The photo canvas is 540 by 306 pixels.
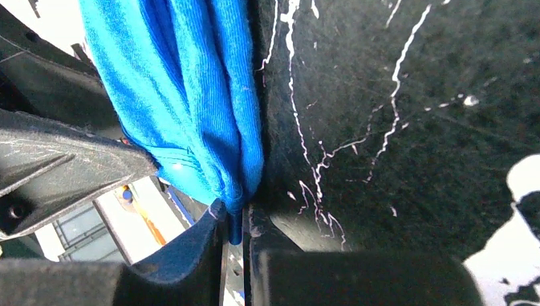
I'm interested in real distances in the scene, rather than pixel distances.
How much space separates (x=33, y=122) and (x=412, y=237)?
148mm

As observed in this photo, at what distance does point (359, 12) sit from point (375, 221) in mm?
50

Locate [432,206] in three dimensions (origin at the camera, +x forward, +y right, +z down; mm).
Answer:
(70, 32, 11)

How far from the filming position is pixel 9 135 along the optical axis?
0.438ft

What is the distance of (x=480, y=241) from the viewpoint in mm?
64

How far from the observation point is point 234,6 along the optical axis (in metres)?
0.08

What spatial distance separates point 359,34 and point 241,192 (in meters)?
0.08

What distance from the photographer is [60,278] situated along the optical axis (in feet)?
0.10

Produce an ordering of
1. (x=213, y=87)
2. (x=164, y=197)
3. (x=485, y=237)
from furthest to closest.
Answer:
(x=164, y=197)
(x=213, y=87)
(x=485, y=237)

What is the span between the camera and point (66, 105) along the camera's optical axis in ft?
0.59

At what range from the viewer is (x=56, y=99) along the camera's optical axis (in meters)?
0.18

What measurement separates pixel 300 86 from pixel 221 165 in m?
0.04

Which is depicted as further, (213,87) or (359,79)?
(213,87)

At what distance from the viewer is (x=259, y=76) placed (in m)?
0.10

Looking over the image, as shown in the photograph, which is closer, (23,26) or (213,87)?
(213,87)

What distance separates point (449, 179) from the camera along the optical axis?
63 mm

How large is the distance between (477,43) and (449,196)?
2.8 cm

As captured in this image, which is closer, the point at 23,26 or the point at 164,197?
the point at 23,26

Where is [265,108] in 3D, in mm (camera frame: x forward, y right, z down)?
(104, -2, -13)

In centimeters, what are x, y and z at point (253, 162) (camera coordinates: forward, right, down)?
(11.7, -0.6, 0.3)

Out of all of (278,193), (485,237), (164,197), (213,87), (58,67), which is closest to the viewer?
(485,237)

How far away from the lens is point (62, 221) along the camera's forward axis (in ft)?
7.34

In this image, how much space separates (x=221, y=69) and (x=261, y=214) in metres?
0.05
